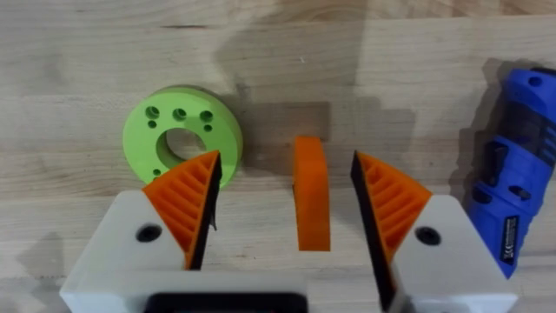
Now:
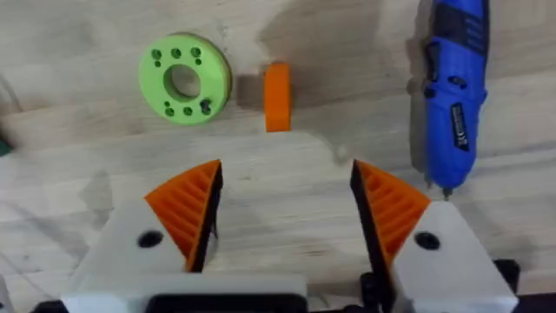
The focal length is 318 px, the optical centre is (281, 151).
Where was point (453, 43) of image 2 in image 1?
[525, 150]
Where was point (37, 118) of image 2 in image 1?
out of view
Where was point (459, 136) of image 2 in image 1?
[506, 248]
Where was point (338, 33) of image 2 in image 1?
[385, 112]
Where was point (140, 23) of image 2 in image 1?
[133, 66]
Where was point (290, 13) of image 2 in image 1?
[332, 81]
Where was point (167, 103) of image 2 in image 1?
[157, 171]
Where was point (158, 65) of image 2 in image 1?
[152, 124]
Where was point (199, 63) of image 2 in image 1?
[208, 127]
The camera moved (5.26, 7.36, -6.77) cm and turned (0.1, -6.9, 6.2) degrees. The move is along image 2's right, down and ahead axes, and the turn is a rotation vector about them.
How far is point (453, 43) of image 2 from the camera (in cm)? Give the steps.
Same point in image 1: (525, 150)
Lens distortion: small
Without the rotation = (525, 150) rotated by (-0.1, 6.9, -6.2) degrees = (591, 119)
Disparity in x = 591 − 453 = 138 px
Pixels from centre = 591 − 281 = 310 px
Depth = (focal length × move right − pixels from centre × move ahead) ÷ disparity = (318 × 5.26 − 310 × (-6.77)) ÷ 138 = (1672.68 − (-2098.7)) ÷ 138 = 3771.38 ÷ 138 = 27.3 cm
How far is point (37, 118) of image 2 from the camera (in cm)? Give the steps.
Same point in image 1: out of view, so can't triangulate
Estimated depth ≈ 35.7 cm
